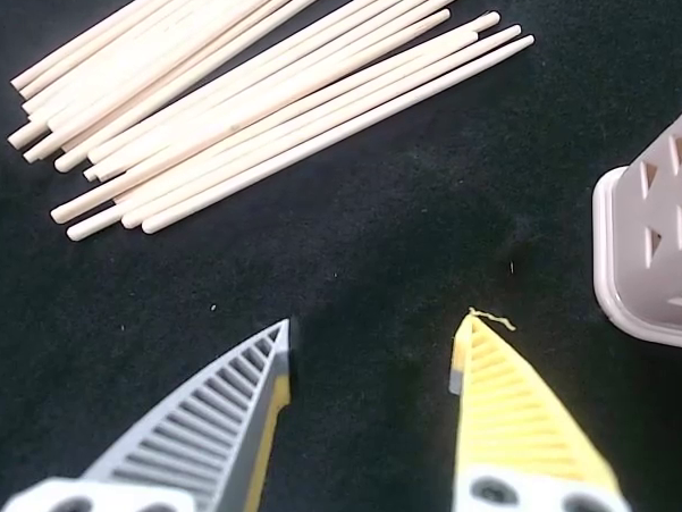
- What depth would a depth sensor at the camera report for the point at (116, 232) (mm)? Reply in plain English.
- From where the picture was taken, the point at (116, 232) is about 190 mm away.
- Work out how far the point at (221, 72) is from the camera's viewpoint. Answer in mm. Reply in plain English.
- From the viewpoint of this photo, the point at (221, 72) is 219 mm away.
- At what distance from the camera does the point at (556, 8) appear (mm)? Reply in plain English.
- In camera coordinates, the point at (556, 8) has a depth of 246 mm.
